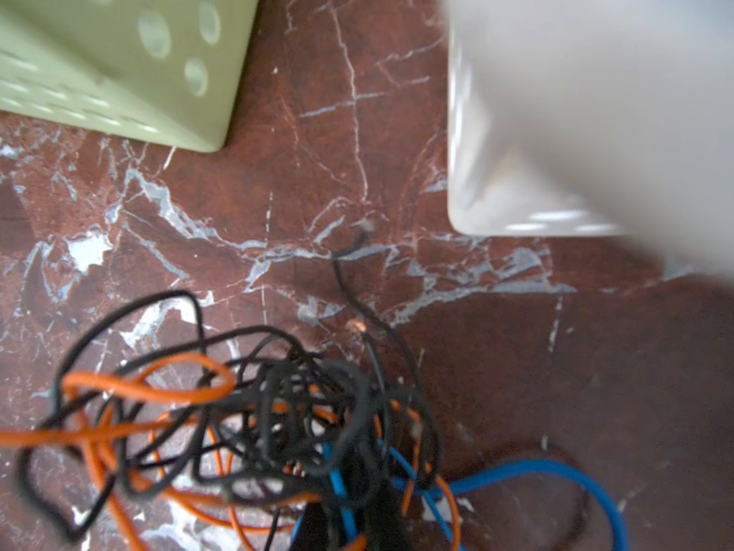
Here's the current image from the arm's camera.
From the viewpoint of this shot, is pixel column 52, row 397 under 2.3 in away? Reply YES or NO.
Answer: NO
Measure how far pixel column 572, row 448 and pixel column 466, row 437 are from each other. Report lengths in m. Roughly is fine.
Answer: 0.03 m
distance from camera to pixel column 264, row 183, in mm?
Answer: 108 mm
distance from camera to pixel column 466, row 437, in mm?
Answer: 95 mm
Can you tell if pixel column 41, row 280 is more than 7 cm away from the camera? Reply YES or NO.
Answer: YES
